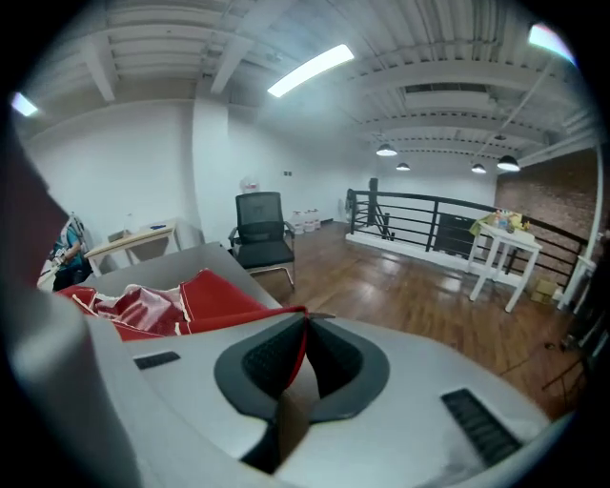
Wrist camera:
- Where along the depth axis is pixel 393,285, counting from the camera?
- In camera coordinates, pixel 393,285 has a depth of 154.2 centimetres.
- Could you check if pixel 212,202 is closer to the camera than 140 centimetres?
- No.
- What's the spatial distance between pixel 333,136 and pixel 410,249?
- The distance separating pixel 333,136 and pixel 410,249 is roughly 358.1 centimetres.
